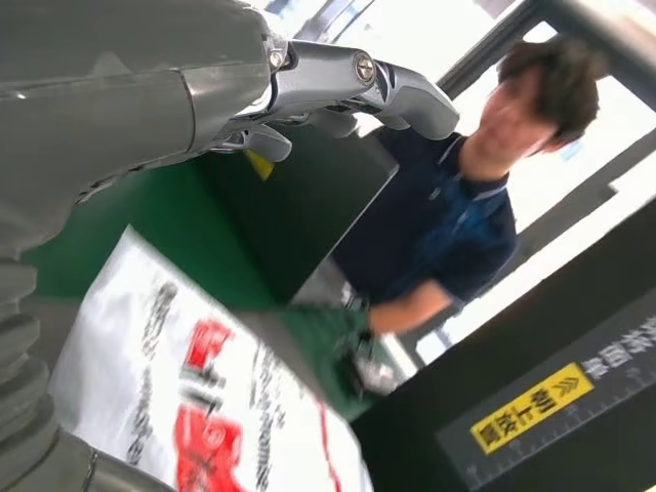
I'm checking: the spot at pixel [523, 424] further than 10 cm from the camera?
Yes
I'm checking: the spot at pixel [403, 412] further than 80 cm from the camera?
No
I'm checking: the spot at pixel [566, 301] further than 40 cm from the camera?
No
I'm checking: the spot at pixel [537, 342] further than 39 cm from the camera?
No
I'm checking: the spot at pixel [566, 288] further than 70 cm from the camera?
No
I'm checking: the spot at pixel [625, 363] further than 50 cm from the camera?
No
